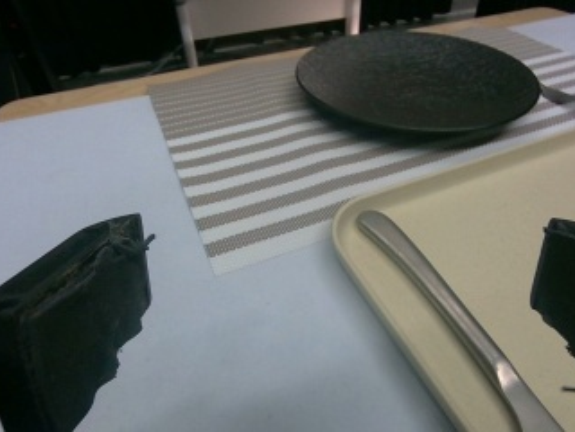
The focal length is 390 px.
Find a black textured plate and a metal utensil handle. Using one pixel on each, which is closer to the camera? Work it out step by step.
Black textured plate: at (405, 81), depth ≈ 36.5 cm
Metal utensil handle: at (378, 227), depth ≈ 22.3 cm
Comparison: 22.3 < 36.5
Answer: metal utensil handle
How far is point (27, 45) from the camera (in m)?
1.223
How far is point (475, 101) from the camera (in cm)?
33.0
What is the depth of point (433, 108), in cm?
32.2
